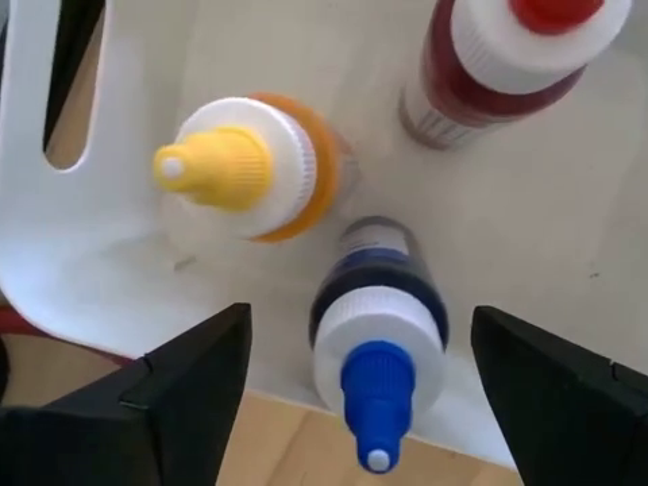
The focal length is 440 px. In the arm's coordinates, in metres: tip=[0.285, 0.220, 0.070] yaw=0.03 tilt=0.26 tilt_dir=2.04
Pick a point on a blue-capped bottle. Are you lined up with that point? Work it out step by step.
Blue-capped bottle: pixel (377, 312)
Going straight down, the gripper lands at: (360, 323)
Gap right in the image ≈ 0.004 m
Gap up in the image ≈ 0.010 m
Image right, in the arm's axes = (cos(yaw), sin(yaw)) = (cos(0.03), sin(0.03)) = (1.000, 0.030)
Image up, in the arm's axes = (-sin(yaw), cos(yaw)) = (-0.030, 1.000)
Move = gap right · image right + gap up · image up = 0.004 · (1.000, 0.030) + 0.010 · (-0.030, 1.000) = (0.004, 0.010) m
New position = tip + move = (0.285, 0.220) + (0.004, 0.010) = (0.289, 0.230) m
Distance to move = √(0.004² + 0.010²) = 0.011 m
Lined up (within 0.02 m)? 0.011 < 0.02, so yes
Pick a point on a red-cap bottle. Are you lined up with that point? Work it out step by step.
Red-cap bottle: pixel (509, 47)
Going straight down, the gripper lands at: (360, 323)
Gap right in the image ≈ 0.026 m
Gap up in the image ≈ 0.057 m
Image right, in the arm's axes = (cos(yaw), sin(yaw)) = (cos(0.03), sin(0.03)) = (1.000, 0.030)
Image up, in the arm's axes = (-sin(yaw), cos(yaw)) = (-0.030, 1.000)
Move = gap right · image right + gap up · image up = 0.026 · (1.000, 0.030) + 0.057 · (-0.030, 1.000) = (0.024, 0.058) m
New position = tip + move = (0.285, 0.220) + (0.024, 0.058) = (0.309, 0.278) m
Distance to move = √(0.024² + 0.058²) = 0.063 m
Lined up (within 0.02 m)? 0.063 ≥ 0.02, so no
